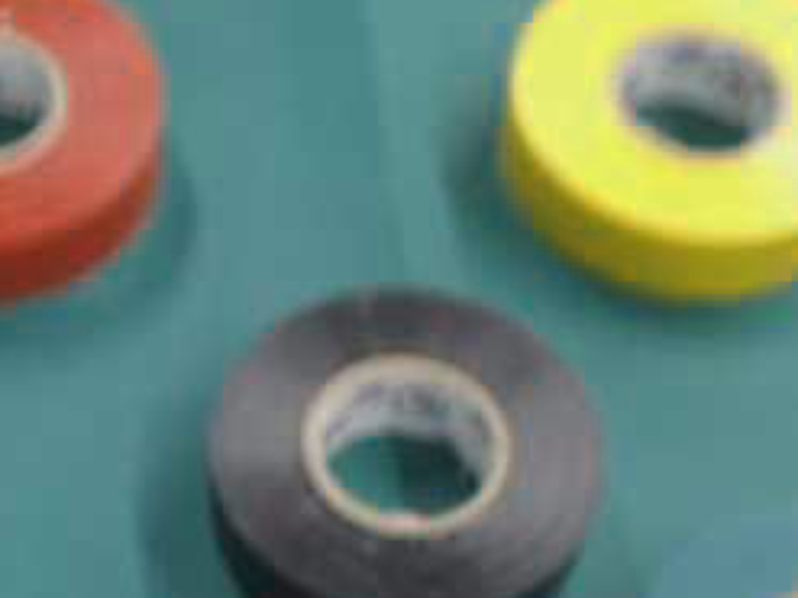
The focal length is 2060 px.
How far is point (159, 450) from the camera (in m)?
0.387
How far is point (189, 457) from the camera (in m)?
0.386
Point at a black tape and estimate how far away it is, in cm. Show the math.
Location: (453, 589)
Endpoints: (211, 473), (599, 473)
Apparent size = 599 - 211 = 388 px
True size ≈ 6.8 cm
Depth = focal length × true size / apparent size = 2060 × 6.8 / 388 = 36.1 cm
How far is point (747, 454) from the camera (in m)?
0.387
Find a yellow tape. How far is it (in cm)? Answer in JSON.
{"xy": [699, 108], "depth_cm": 43.0}
